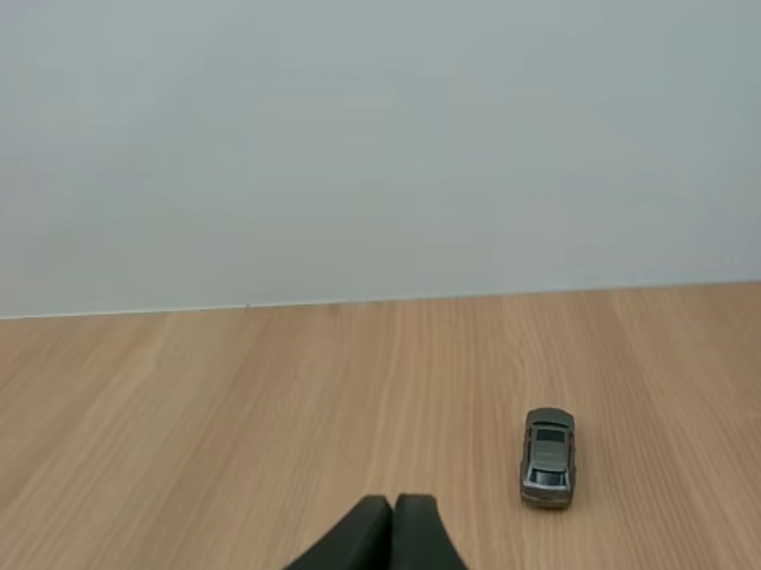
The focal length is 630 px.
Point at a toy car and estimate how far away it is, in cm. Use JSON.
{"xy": [548, 463], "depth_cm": 29.5}
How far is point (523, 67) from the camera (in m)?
0.405
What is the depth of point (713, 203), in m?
0.451
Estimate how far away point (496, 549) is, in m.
0.278
